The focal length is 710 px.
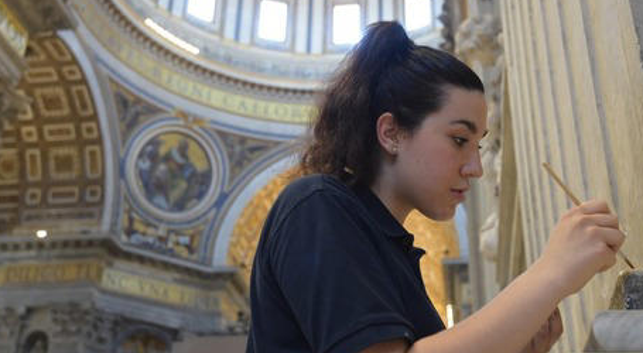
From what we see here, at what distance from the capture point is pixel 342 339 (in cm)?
86

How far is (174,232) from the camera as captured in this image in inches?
679

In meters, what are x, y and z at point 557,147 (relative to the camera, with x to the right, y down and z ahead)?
(0.66, -0.08, 1.96)

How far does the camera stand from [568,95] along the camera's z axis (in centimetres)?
177

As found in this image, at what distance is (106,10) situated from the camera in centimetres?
1613

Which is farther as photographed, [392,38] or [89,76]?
[89,76]

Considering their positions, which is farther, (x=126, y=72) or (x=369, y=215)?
(x=126, y=72)

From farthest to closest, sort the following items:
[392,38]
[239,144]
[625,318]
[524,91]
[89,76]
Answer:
[239,144] → [89,76] → [524,91] → [392,38] → [625,318]

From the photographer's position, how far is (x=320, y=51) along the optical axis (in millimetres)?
19954

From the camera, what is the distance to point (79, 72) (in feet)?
50.2

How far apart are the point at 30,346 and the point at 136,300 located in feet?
7.91

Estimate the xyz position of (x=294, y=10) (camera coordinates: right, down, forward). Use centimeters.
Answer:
(-78, -481, 2063)

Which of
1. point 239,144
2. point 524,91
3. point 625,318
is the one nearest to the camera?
point 625,318

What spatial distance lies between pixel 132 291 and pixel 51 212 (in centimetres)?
262

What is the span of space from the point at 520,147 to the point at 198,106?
15.7 metres

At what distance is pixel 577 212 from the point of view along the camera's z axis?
3.17ft

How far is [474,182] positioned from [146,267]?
11.0 m

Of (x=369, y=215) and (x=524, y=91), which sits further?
(x=524, y=91)

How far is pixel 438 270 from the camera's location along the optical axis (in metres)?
19.7

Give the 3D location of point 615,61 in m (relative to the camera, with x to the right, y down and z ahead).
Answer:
(0.53, -0.21, 1.27)

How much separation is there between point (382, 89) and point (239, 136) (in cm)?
1731

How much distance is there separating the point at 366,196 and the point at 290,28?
19584mm

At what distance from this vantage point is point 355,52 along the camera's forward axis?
51.8 inches
